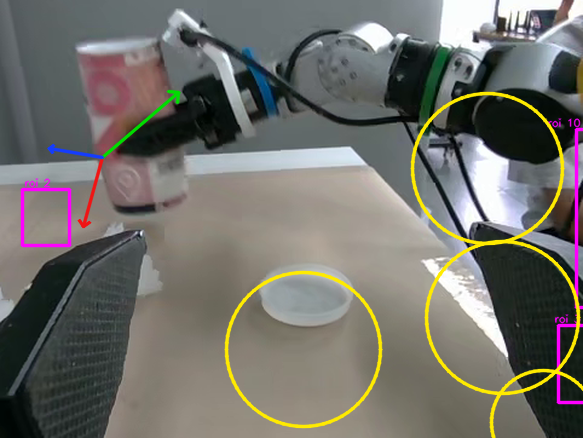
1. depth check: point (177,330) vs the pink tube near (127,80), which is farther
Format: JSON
{"result": "pink tube near (127,80)"}
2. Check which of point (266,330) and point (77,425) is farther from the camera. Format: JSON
{"result": "point (266,330)"}
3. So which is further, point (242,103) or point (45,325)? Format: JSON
{"result": "point (242,103)"}
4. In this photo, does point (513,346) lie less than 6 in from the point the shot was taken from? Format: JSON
{"result": true}
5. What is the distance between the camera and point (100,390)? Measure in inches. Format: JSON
{"result_in": 3.0}
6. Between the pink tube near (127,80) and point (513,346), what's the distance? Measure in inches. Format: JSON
{"result_in": 14.5}
